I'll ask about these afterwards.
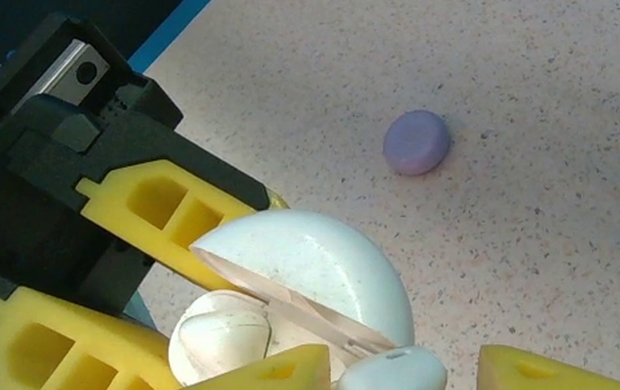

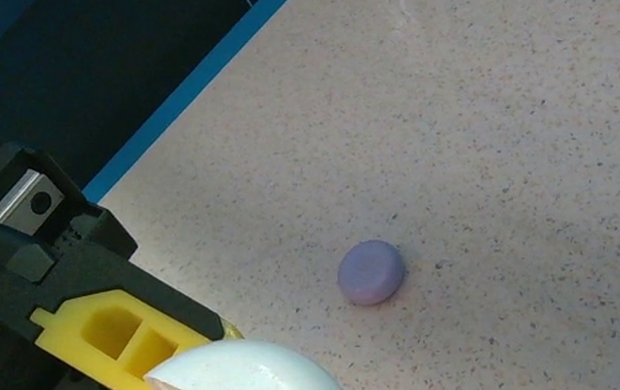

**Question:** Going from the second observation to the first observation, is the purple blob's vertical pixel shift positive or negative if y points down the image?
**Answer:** negative

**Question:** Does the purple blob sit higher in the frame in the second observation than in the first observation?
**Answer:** no

